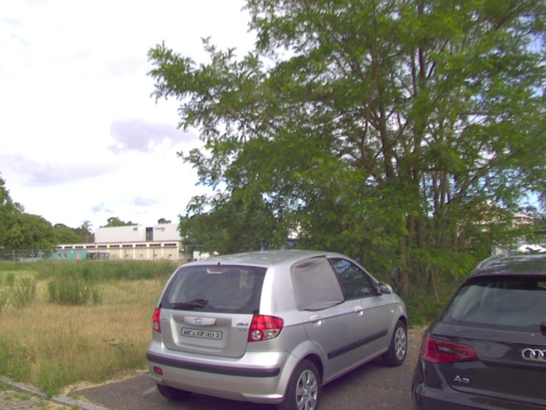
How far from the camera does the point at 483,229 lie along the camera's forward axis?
636 inches

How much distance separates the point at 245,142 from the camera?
322 inches

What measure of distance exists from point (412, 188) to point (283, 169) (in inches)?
101

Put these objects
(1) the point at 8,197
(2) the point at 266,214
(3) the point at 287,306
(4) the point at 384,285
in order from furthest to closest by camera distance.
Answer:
1. (1) the point at 8,197
2. (2) the point at 266,214
3. (4) the point at 384,285
4. (3) the point at 287,306

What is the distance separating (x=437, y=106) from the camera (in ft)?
26.5

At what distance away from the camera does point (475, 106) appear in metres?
9.94

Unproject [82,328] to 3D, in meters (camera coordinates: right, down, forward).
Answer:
(-3.56, 2.23, 9.54)

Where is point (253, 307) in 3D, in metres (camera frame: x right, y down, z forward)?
(-0.17, 0.83, 4.47)

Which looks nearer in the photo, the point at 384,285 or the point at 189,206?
the point at 384,285

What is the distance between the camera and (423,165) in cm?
1155

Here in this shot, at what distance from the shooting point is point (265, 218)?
10.7 meters

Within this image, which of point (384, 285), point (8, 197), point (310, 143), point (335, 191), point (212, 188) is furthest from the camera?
point (8, 197)

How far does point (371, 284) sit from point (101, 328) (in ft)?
18.3

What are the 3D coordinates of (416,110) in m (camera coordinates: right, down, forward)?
(2.10, -1.35, 8.45)

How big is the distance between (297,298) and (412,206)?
4594 mm

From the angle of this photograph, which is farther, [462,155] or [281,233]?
[281,233]

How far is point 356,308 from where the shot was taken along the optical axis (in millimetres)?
5411

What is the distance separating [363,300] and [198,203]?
4968 mm

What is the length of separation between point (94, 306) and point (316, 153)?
301 inches

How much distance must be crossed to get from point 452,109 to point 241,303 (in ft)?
18.4

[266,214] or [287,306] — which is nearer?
[287,306]

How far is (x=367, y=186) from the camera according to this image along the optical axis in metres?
8.79

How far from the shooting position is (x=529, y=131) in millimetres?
10284
